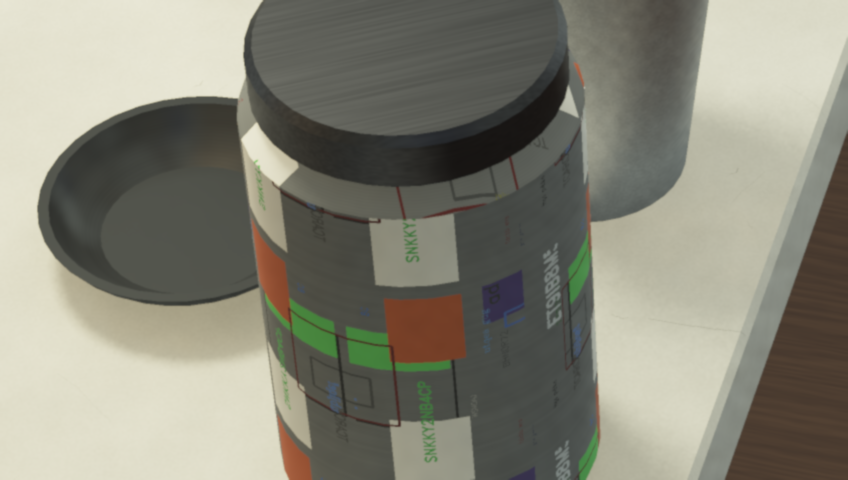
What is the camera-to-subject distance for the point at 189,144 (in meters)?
1.01

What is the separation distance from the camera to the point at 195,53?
1045 millimetres

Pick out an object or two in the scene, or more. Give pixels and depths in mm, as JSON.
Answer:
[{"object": "bowl", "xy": [155, 204], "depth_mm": 995}]

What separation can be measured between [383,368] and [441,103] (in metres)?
0.07

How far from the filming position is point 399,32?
83.7 cm

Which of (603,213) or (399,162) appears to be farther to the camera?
(603,213)

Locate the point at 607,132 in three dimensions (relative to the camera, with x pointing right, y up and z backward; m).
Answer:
(0.047, 0.027, -0.958)

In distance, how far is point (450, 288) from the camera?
0.84m

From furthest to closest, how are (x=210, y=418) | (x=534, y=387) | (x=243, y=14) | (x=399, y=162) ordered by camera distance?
(x=243, y=14) > (x=210, y=418) > (x=534, y=387) > (x=399, y=162)

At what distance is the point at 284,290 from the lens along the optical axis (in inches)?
33.76

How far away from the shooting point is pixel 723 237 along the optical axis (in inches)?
38.47

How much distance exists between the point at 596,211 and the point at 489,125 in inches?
6.71

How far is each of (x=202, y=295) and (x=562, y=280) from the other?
0.13m

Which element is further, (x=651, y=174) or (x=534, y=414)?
(x=651, y=174)

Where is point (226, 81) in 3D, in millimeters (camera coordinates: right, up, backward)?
(-54, 43, -1035)

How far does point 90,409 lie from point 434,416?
0.392 ft

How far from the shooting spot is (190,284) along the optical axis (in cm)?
97.1

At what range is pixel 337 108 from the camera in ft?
2.69
